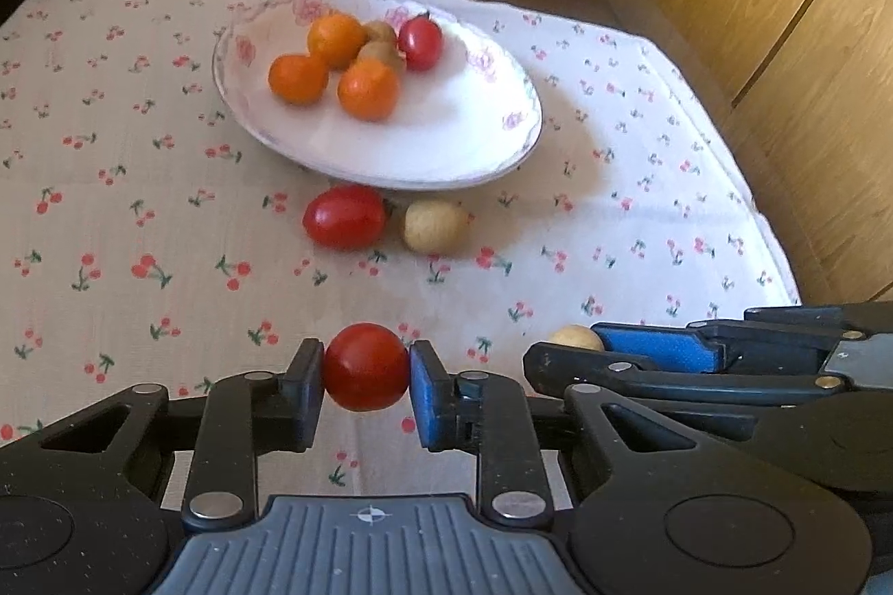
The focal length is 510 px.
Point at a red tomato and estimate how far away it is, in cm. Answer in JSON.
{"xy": [366, 366], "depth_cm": 14.4}
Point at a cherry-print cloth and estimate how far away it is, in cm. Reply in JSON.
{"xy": [76, 230], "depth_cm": 21.2}
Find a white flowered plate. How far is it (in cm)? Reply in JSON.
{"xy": [465, 122], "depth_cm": 30.1}
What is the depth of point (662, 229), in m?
0.291
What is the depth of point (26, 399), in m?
0.163
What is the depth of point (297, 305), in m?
0.218
